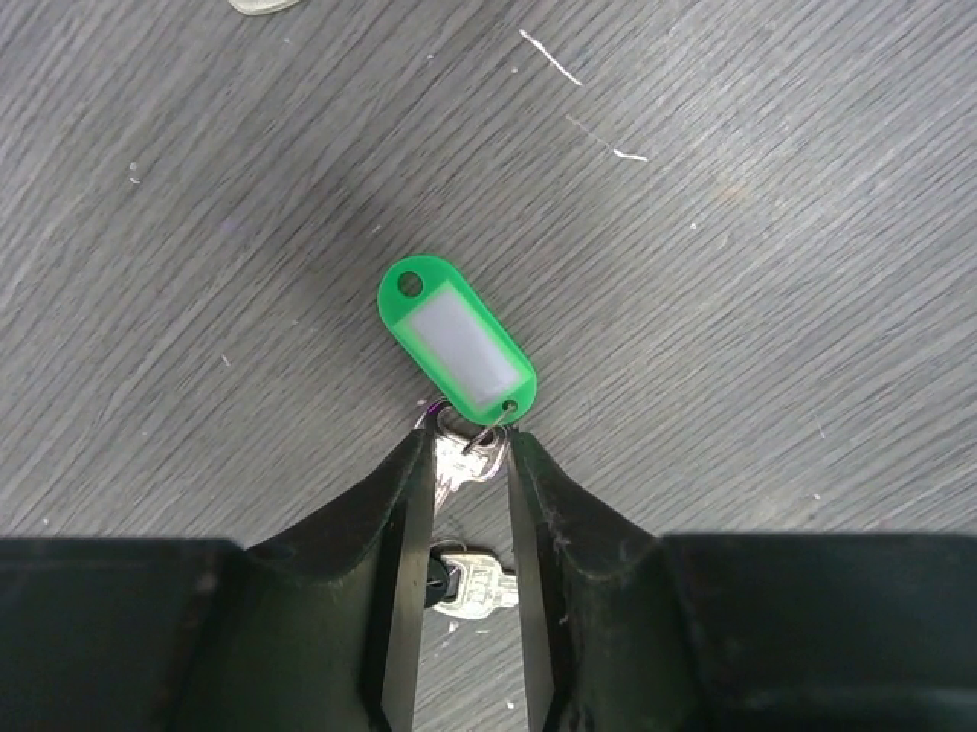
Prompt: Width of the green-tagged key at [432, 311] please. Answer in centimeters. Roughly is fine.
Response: It's about 2 cm across.

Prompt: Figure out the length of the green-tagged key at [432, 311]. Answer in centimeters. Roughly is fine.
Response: around 5 cm

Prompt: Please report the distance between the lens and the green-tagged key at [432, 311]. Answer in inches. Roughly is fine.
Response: 6 in, roughly.

